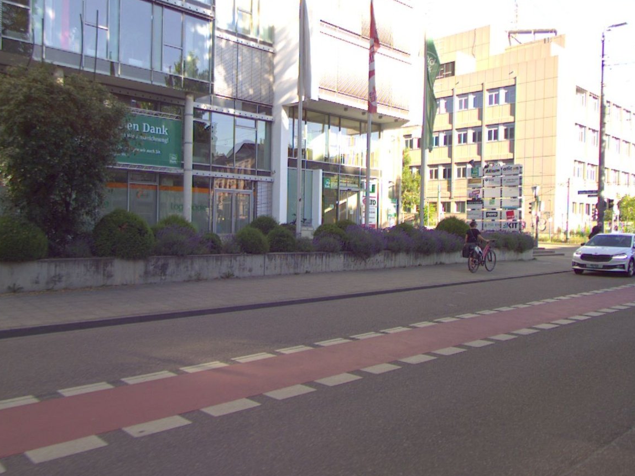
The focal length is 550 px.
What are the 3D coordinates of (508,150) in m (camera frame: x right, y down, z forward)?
(24.46, -10.94, 73.95)

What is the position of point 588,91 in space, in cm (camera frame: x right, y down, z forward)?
(3569, -1877, 7662)

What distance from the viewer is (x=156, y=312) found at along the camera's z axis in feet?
30.0

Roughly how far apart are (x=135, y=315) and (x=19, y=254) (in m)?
3.11

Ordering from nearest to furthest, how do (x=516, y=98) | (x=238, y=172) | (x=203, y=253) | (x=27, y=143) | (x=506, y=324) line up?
(x=506, y=324) < (x=27, y=143) < (x=203, y=253) < (x=238, y=172) < (x=516, y=98)

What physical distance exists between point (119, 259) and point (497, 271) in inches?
497

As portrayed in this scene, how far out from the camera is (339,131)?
119 ft

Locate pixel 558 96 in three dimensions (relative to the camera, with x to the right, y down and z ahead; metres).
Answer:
(29.03, -16.56, 69.64)

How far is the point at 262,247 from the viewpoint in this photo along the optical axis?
14.4 meters

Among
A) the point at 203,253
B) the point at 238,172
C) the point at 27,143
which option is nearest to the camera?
the point at 27,143

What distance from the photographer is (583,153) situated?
75.1 metres

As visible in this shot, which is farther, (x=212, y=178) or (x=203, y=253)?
(x=212, y=178)

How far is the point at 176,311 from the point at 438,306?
5.09 meters

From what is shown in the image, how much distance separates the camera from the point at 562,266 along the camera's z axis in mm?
22088

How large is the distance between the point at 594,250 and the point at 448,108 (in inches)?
2543

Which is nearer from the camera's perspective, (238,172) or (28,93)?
(28,93)

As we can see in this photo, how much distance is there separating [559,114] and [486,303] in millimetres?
65115

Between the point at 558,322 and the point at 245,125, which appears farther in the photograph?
the point at 245,125

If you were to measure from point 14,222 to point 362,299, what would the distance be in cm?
725

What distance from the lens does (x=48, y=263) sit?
10538 millimetres

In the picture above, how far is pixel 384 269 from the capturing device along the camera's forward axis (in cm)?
1749

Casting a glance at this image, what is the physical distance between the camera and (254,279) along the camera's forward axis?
13699 millimetres

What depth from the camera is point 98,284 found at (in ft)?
37.0
